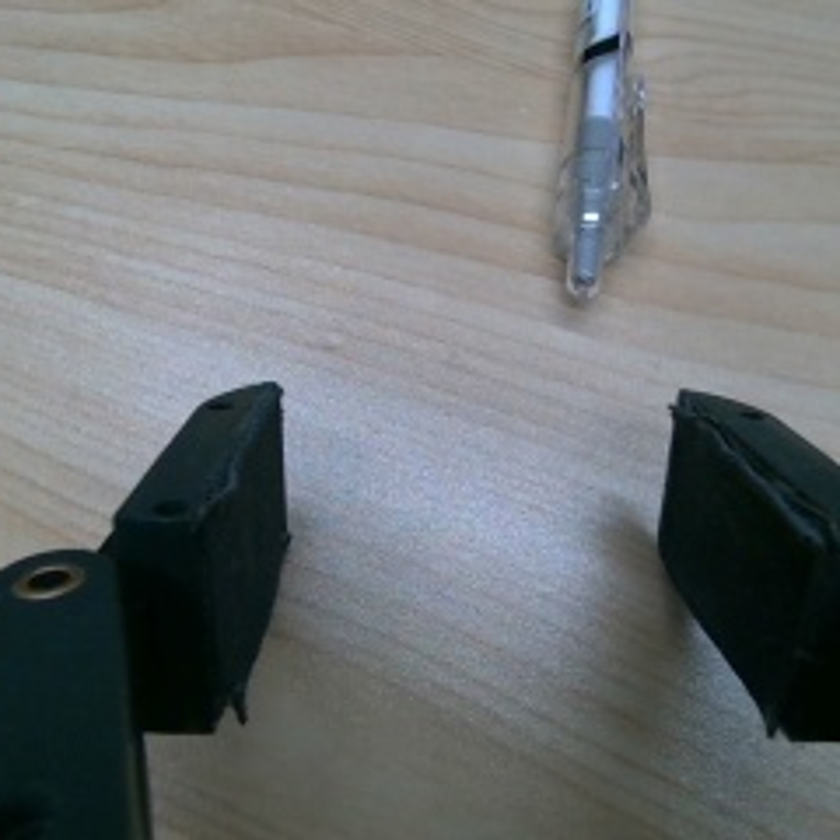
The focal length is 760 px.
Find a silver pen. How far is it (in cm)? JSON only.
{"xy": [600, 180], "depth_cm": 13.2}
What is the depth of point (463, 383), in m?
0.121
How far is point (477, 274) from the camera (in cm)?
13.3
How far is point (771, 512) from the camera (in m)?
0.070
